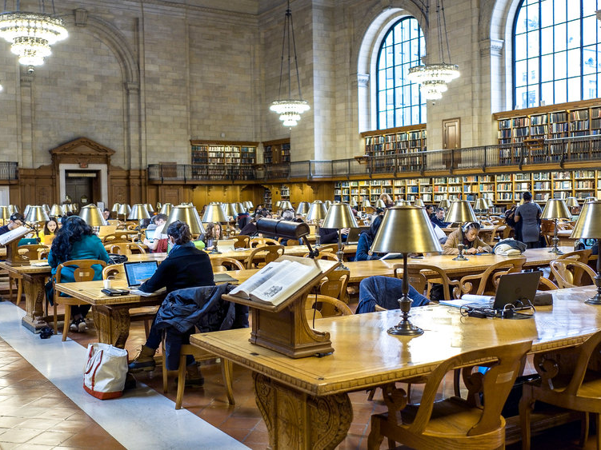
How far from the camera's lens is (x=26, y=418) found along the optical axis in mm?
3836

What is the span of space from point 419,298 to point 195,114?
21.9 metres

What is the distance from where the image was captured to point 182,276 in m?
4.47

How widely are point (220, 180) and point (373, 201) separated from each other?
6.36 m

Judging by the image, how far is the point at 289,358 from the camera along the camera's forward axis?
2.54 meters

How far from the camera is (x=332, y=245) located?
24.4 feet

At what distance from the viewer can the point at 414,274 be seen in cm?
540

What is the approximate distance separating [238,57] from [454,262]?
21033 mm

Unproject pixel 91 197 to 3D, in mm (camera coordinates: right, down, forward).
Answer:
(-7534, -1011, 24571)

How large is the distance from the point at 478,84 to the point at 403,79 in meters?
4.07

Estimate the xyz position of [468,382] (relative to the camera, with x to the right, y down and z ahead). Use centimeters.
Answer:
(74, 69, 298)

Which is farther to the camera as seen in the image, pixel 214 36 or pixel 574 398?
pixel 214 36

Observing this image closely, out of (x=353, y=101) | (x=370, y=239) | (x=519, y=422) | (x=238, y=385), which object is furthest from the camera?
(x=353, y=101)

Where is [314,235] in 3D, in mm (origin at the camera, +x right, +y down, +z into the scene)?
(230, 165, 10803)

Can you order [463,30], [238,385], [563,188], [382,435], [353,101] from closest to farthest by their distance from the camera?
1. [382,435]
2. [238,385]
3. [563,188]
4. [463,30]
5. [353,101]

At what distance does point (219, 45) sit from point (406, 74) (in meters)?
7.41

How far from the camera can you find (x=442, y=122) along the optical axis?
65.1ft

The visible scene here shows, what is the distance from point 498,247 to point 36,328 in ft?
15.0

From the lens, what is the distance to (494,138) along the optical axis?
18.7 metres

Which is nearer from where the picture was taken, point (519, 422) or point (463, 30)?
point (519, 422)

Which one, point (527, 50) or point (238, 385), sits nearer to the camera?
point (238, 385)

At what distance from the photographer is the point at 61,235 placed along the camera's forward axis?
6.14m

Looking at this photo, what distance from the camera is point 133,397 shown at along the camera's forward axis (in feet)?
13.9
